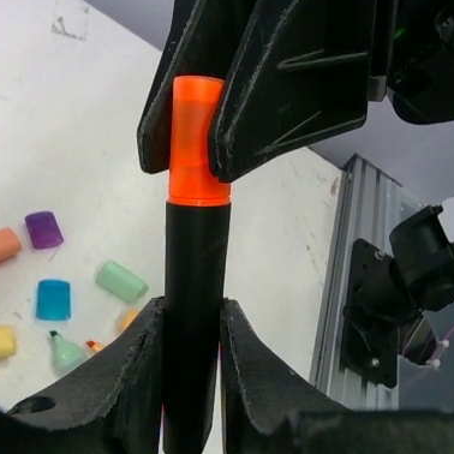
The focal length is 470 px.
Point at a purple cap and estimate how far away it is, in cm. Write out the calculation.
Location: (41, 222)
Endpoints: (38, 213), (49, 248)
Apparent span = √((49 − 38)² + (248 − 213)²) = 37 px
Real span ≈ 3.3 cm
Depth = focal length × real span / apparent span = 470 × 3.3 / 37 = 41.9 cm
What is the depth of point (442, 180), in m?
0.766
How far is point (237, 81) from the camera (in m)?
0.117
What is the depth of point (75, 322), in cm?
38.7
